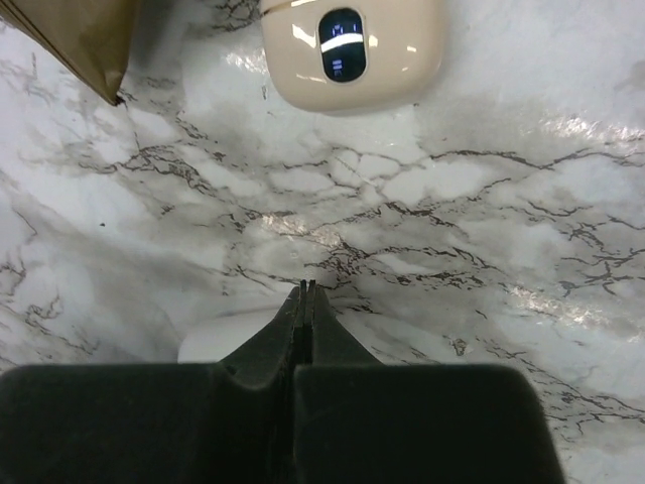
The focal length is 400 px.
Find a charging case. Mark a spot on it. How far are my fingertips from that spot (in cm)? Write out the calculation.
Where the fingertips would meet: pixel (309, 296), depth ~ 14.9 cm
Charging case: pixel (339, 54), depth ~ 10.9 cm
Forward = object depth - fingertip depth = 10.9 - 14.9 = -4.0 cm
Right of the fingertips ~ 1.0 cm
Down from the fingertips ~ -7.2 cm
Distance = sqrt(forward**2 + right**2 + down**2) = sqrt((-4.0)**2 + 1.0**2 + (-7.2)**2) = 8.3 cm
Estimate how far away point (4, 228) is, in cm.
20.4
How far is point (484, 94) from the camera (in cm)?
12.2
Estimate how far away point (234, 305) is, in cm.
17.4
